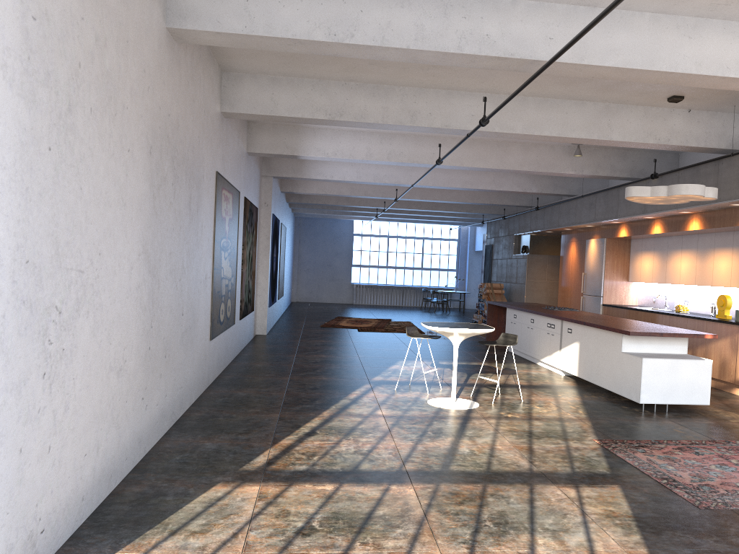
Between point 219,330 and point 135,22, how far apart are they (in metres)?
5.00

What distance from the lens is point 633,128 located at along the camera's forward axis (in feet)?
28.6

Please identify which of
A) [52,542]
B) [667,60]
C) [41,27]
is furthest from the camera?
[667,60]

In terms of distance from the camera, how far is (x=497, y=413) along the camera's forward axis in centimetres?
725

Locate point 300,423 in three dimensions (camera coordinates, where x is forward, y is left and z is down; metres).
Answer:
(6.38, 0.96, 1.33)

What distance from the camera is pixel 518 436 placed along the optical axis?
6.26 metres

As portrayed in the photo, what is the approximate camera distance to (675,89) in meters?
7.90

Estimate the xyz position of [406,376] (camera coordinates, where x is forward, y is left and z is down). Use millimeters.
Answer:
(9501, -149, 1267)

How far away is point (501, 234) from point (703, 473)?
581 inches

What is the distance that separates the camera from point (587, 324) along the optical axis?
29.4ft

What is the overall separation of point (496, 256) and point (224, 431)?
15069mm

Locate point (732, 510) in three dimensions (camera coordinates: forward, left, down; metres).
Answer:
(4.50, -2.36, 1.55)

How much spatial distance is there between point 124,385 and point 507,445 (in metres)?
3.36

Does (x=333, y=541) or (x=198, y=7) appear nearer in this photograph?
(x=333, y=541)

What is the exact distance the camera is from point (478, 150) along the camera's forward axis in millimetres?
11432

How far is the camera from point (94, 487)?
3.96 metres

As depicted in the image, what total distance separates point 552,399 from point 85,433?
5929mm

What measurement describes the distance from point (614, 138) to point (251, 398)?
585 cm

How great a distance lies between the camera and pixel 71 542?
3526mm

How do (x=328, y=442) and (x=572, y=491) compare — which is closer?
(x=572, y=491)

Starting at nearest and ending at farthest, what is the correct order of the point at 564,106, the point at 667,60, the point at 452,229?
the point at 667,60
the point at 564,106
the point at 452,229

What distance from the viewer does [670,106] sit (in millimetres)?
8692
